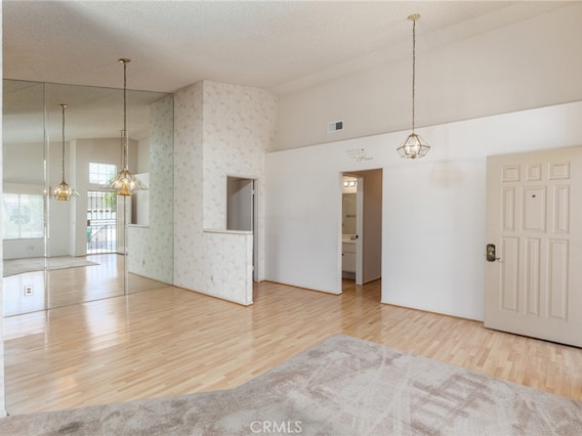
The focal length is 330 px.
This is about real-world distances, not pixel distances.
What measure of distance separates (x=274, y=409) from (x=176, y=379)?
1013 millimetres

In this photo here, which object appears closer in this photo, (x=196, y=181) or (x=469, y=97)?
(x=469, y=97)

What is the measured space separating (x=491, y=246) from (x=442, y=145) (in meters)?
1.54

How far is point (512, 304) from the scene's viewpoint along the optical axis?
3.96 m

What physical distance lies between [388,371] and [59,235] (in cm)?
523

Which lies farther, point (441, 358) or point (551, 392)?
point (441, 358)

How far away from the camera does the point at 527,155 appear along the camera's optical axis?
3.85 m

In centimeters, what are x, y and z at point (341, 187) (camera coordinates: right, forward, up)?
(91, 588, 54)

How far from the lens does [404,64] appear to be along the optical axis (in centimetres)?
531

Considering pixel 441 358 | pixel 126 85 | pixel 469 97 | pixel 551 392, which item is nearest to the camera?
pixel 551 392

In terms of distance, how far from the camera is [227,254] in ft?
18.3

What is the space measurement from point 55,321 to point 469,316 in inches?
223

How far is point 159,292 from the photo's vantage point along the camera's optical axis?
20.4 feet

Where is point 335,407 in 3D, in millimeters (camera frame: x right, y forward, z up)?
(338, 2478, -1438)

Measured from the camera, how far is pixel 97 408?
8.15ft

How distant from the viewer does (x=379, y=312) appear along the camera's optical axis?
4.88 meters

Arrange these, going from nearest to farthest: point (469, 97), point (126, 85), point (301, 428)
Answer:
1. point (301, 428)
2. point (469, 97)
3. point (126, 85)

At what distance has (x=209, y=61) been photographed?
5298 millimetres

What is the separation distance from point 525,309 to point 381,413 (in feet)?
8.57

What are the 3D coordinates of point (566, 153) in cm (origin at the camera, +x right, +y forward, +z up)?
(305, 360, 72)

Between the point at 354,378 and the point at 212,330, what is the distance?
201cm

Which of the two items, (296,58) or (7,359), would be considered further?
(296,58)

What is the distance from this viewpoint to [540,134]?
3.91 m
